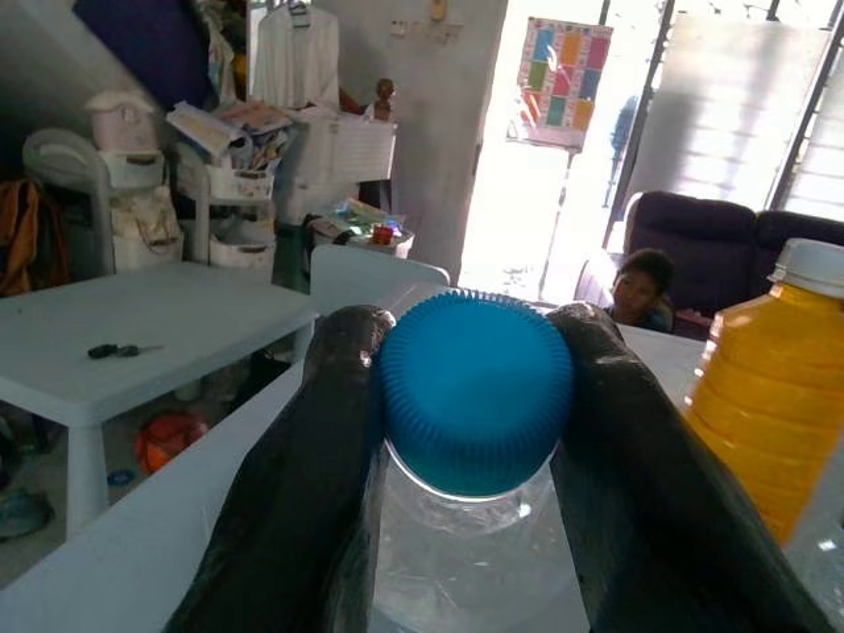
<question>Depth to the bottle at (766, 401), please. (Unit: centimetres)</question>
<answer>23.0 centimetres</answer>
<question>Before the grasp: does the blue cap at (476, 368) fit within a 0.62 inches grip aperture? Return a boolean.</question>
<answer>false</answer>
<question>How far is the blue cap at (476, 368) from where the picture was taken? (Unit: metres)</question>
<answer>0.077 metres</answer>
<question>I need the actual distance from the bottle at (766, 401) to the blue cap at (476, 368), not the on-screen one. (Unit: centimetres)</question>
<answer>21.1 centimetres</answer>
